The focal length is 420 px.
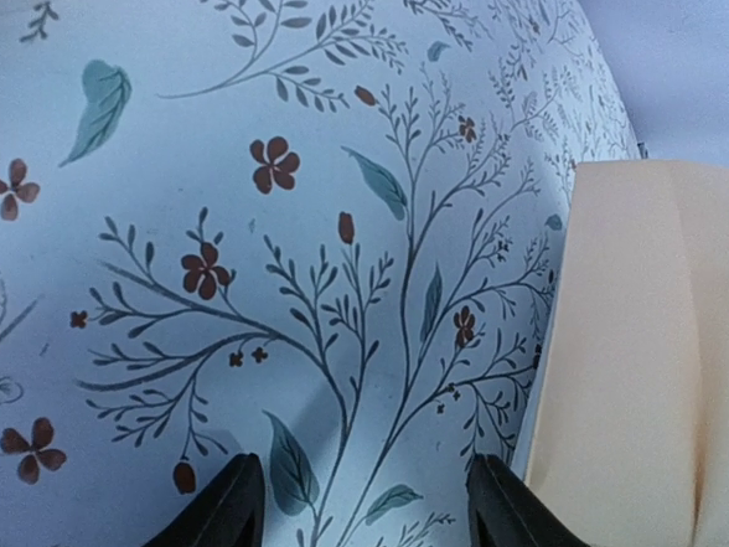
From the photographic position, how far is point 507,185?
0.199 meters

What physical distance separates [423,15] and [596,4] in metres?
0.481

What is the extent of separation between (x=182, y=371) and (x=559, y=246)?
0.220m

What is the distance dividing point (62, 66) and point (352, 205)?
9.2 centimetres

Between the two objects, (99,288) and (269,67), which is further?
(269,67)

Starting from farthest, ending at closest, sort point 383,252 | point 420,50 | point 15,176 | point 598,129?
1. point 598,129
2. point 420,50
3. point 383,252
4. point 15,176

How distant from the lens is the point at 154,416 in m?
0.084

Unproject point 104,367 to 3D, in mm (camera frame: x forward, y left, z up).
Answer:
(78, 56, -21)

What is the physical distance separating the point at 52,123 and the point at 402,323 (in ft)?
0.383

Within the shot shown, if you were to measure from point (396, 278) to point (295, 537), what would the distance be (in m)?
0.087

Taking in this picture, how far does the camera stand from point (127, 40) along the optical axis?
8.4 cm

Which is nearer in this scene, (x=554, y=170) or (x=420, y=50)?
(x=420, y=50)

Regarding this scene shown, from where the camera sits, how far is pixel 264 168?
0.109m

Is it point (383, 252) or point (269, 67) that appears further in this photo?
point (383, 252)

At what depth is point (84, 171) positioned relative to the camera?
0.078 m

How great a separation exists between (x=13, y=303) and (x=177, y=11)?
8.5cm

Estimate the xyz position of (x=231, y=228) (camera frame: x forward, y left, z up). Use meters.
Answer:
(0.102, 0.033, 0.011)

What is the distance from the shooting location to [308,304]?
0.378 ft

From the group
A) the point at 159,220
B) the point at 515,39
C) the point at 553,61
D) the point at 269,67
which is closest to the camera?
the point at 159,220

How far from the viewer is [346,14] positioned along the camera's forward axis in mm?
136

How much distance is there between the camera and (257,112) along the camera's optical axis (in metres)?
0.109

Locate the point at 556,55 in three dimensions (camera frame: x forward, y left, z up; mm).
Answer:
(296, -161, 182)

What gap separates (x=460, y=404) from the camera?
15.7 centimetres
